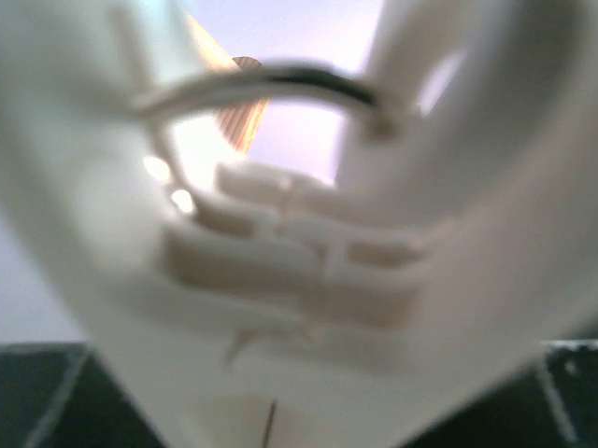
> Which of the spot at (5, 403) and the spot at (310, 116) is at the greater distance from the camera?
The spot at (310, 116).
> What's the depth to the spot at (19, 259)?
48.6 cm.
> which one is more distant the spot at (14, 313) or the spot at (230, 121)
The spot at (14, 313).
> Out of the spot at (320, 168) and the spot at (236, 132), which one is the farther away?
The spot at (320, 168).
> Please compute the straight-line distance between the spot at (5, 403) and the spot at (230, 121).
28.5 cm.
